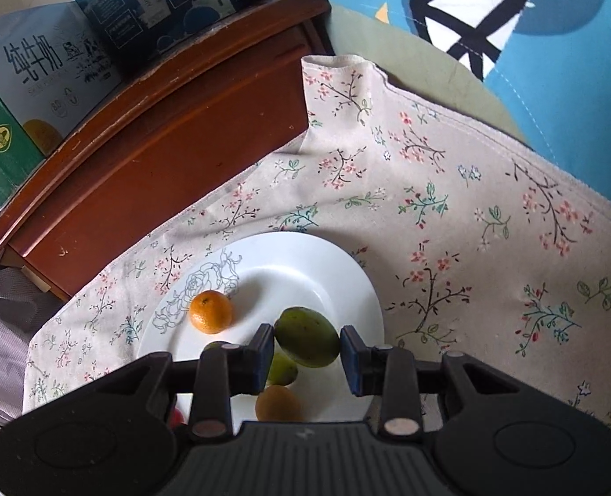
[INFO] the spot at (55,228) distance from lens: 29.8 centimeters.
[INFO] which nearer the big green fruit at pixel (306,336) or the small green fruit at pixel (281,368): The big green fruit.
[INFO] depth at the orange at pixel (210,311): 22.5 centimeters.
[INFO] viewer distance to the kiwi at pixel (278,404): 16.5 centimeters.
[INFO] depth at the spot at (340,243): 24.9 centimeters.
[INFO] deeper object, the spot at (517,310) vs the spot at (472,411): The spot at (517,310).
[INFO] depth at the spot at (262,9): 23.1 centimeters.
